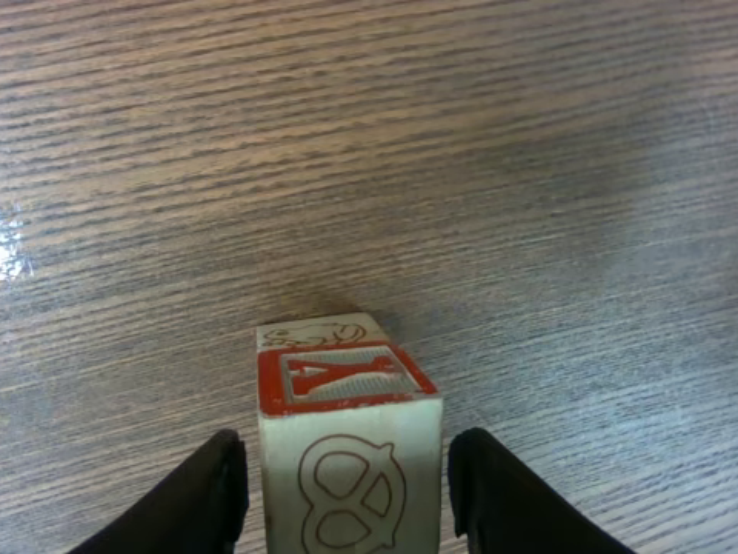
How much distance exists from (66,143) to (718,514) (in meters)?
0.243

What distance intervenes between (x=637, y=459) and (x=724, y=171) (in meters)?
0.098

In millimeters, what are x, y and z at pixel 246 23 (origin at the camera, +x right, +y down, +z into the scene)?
(-29, -60, 118)

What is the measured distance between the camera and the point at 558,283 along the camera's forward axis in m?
0.151

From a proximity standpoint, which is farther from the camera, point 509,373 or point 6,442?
point 509,373

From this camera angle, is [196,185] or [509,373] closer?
[196,185]

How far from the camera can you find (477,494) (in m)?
0.083

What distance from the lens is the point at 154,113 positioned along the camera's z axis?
0.385ft

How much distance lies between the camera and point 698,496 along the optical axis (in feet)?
0.593

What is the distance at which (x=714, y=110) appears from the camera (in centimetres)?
15.0

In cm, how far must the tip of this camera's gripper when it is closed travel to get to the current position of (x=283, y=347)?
2.9

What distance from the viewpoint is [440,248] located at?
0.140 m

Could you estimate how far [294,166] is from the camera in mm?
127

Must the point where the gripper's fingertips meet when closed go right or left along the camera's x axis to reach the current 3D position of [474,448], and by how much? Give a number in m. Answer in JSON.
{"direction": "right", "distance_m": 0.022}

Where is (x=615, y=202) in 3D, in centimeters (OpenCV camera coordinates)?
(7.3, -2.2, 14.9)

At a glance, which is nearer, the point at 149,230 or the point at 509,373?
the point at 149,230

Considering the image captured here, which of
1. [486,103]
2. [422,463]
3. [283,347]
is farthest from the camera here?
[486,103]

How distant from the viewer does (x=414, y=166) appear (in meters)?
0.134

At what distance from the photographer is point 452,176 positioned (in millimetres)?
137

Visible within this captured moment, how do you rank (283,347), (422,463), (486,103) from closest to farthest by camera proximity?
(422,463) → (283,347) → (486,103)

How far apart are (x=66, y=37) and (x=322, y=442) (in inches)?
4.16

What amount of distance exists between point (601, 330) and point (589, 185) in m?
0.045

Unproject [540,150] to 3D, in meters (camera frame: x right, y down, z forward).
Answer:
(0.048, -0.035, 0.141)

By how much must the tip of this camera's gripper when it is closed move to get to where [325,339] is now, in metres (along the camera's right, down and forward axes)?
(-0.007, -0.020, 0.020)

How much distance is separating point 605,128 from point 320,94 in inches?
3.22

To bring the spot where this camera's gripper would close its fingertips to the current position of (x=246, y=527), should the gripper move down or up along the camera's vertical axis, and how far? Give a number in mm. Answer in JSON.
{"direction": "down", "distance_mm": 39}

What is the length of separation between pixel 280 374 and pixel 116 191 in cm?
6.5
